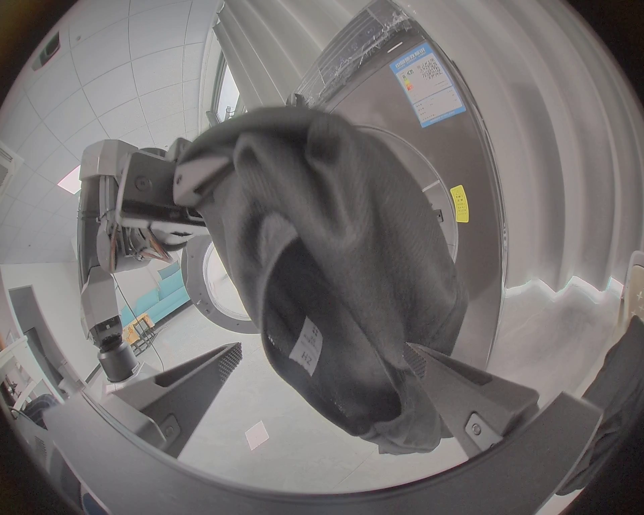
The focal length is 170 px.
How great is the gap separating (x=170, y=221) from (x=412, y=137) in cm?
30.4

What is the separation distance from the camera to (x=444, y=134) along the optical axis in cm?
17.1

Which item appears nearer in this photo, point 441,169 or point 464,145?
point 464,145

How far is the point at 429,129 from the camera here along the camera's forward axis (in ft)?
0.60

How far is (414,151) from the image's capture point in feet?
0.71

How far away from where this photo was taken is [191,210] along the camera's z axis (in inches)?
4.30

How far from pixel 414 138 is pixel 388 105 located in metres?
0.07

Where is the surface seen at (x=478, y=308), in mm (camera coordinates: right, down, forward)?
(287, 94, 247)

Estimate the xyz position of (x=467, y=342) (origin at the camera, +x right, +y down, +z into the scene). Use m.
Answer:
(0.321, 0.188, 0.291)

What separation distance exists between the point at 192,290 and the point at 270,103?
3.874 feet

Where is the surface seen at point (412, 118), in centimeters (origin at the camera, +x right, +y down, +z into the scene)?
(12.8, -19.7, 18.9)

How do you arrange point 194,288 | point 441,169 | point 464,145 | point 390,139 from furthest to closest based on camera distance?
point 194,288
point 390,139
point 441,169
point 464,145

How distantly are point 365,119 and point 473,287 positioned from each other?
342 mm

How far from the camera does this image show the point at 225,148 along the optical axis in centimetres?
7.9

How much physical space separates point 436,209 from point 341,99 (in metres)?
0.25

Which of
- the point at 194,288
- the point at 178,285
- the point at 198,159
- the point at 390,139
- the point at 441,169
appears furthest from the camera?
the point at 178,285

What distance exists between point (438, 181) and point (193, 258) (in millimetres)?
626

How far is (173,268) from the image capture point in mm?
3006

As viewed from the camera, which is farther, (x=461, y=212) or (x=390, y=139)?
(x=390, y=139)

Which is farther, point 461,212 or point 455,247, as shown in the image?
point 455,247

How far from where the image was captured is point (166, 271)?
2.93 meters

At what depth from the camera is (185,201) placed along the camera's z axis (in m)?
0.10

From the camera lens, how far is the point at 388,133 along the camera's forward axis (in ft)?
0.76
